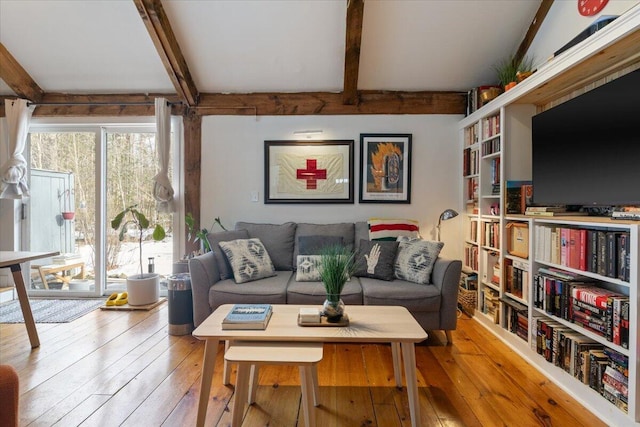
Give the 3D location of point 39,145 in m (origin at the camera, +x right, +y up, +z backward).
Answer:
(-3.32, 0.80, -3.90)

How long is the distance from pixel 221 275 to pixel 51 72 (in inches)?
118

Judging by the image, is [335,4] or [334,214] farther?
[334,214]

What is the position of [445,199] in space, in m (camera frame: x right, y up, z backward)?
(1.38, 0.15, -3.64)

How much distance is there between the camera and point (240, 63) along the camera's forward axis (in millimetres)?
3352

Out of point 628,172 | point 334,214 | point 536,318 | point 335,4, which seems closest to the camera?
point 628,172

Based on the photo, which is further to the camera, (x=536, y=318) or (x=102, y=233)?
(x=102, y=233)

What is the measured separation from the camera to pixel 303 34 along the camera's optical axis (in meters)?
3.06

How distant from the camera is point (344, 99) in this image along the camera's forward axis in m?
3.55

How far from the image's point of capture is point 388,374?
2160 mm

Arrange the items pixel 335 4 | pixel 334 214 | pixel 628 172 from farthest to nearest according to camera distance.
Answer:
1. pixel 334 214
2. pixel 335 4
3. pixel 628 172

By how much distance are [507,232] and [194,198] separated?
314 centimetres

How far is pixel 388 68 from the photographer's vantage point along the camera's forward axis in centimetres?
336

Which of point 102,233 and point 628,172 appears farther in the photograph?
point 102,233

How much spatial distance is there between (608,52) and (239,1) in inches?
104

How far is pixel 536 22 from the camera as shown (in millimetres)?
2850

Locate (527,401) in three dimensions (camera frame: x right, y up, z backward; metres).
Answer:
(1.18, -1.07, -1.88)

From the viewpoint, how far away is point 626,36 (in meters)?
1.64

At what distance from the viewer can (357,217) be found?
366 cm

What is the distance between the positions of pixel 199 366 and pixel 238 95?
276cm

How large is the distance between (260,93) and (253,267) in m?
1.98

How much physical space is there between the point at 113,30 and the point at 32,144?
1.88m

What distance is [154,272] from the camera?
3752 millimetres
